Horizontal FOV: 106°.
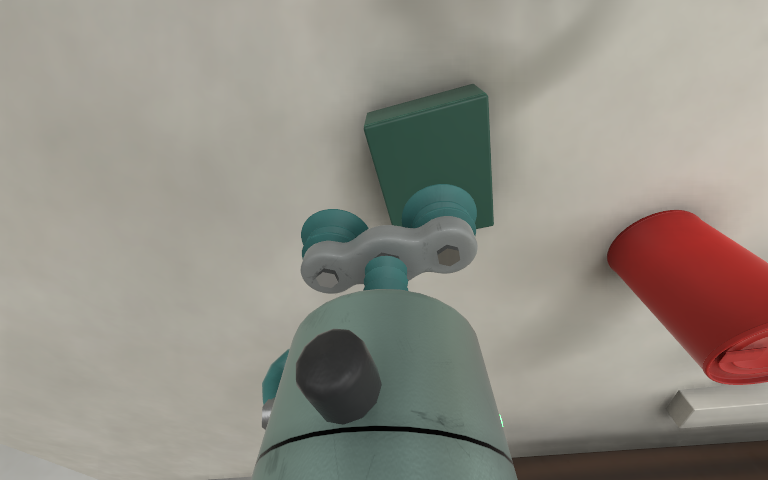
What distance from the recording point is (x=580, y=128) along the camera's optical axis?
0.741ft

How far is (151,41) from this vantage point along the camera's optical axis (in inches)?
7.73

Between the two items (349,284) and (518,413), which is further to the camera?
(518,413)

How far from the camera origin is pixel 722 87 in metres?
0.208

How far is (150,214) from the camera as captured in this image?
280 millimetres

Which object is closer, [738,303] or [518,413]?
[738,303]

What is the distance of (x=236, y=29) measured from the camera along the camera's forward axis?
0.192m

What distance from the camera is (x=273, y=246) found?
0.301m

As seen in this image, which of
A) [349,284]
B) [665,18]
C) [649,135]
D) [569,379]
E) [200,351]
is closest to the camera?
[349,284]

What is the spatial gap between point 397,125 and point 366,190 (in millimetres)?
81

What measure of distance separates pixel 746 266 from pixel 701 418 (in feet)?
1.409

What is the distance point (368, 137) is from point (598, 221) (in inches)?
9.20

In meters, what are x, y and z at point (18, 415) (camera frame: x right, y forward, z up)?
(-0.699, 0.560, -0.335)

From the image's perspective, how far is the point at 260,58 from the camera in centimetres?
20.1

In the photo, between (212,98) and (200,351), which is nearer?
(212,98)

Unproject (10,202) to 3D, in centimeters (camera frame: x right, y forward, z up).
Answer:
(-34.9, 27.4, 3.5)

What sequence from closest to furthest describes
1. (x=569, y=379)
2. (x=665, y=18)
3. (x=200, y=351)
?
(x=665, y=18) < (x=200, y=351) < (x=569, y=379)

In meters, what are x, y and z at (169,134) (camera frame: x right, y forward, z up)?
(-0.171, 0.234, 0.084)

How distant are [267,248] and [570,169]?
29.1 cm

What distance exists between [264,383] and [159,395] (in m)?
0.591

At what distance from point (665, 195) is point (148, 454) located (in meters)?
1.047

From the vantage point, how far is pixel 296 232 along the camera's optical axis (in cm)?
29.0

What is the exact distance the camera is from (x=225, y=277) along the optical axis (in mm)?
329
